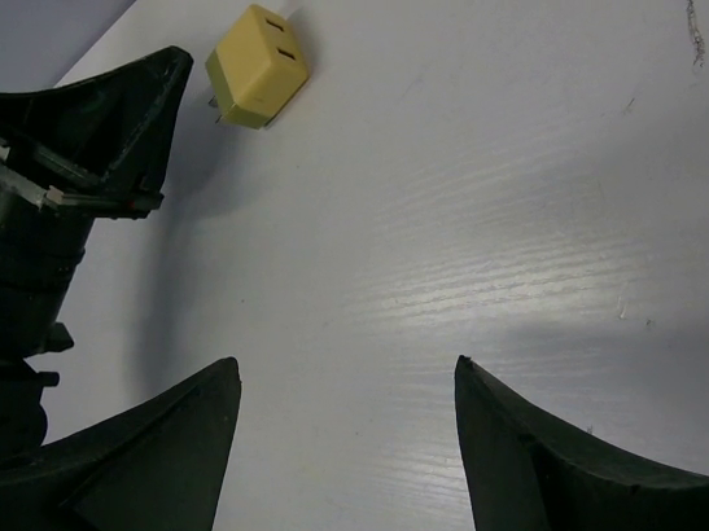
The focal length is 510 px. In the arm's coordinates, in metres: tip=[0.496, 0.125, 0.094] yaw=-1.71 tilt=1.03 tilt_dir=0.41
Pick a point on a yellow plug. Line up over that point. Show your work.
Yellow plug: pixel (255, 67)
Going straight down, the gripper lands at: (479, 345)
Gap right in the image ≈ -0.105 m
Gap up in the image ≈ 0.130 m
Image right, in the arm's axes = (cos(yaw), sin(yaw)) = (cos(-1.71), sin(-1.71)) = (-0.139, -0.990)
Image up, in the arm's axes = (-sin(yaw), cos(yaw)) = (0.990, -0.139)
Move = gap right · image right + gap up · image up = -0.105 · (-0.139, -0.990) + 0.130 · (0.990, -0.139) = (0.143, 0.086) m
Goal = tip + move = (0.496, 0.125) + (0.143, 0.086) = (0.639, 0.211) m
Length of the move = √(0.143² + 0.086²) = 0.167 m
Lined up before the move (within 0.02 m)? 0.167 ≥ 0.02, so no
